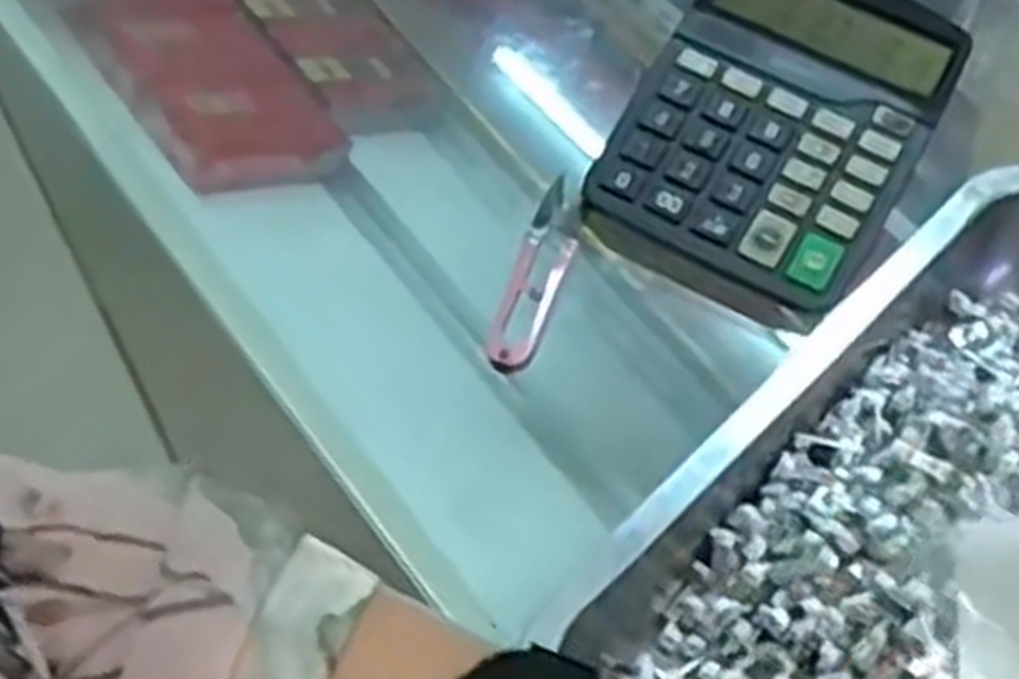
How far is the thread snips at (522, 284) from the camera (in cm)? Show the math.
Endpoints: (571, 190), (497, 372)
True span ≈ 8.0 cm
Apparent span = √((571 − 497)² + (372 − 190)²) = 196 px
Focal length ≈ 1260 px
Depth = focal length × true span / apparent span = 1260 × 8.0 / 196 = 51.4 cm
